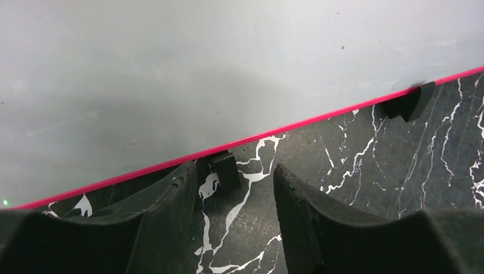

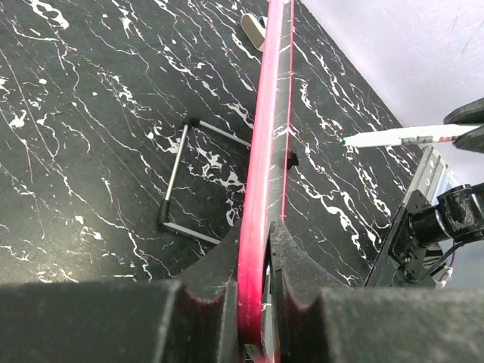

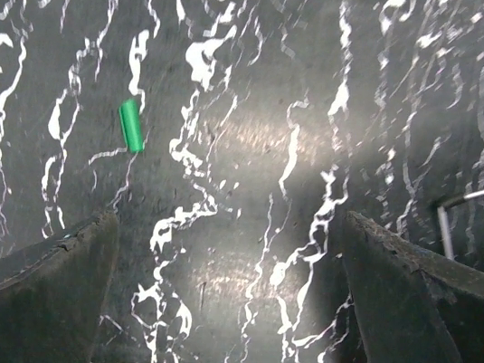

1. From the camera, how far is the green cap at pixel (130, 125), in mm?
Its depth is about 315 mm.
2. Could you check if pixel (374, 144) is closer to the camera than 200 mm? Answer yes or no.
no
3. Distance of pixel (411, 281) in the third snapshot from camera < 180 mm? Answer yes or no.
yes
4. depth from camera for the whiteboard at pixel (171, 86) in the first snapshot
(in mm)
167 mm or so.
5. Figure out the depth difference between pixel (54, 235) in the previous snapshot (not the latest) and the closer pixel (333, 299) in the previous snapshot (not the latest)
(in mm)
261 mm more distance.
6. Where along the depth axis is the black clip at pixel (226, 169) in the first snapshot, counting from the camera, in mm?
The depth is 167 mm.
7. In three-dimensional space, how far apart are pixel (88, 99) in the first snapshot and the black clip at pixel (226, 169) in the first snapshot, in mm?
I get 102 mm.
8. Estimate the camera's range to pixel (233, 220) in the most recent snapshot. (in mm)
It's about 335 mm away.
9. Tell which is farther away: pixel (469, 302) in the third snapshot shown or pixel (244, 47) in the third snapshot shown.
I think pixel (244, 47) in the third snapshot shown.
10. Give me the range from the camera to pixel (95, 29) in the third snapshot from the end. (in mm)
I'd say 153 mm.
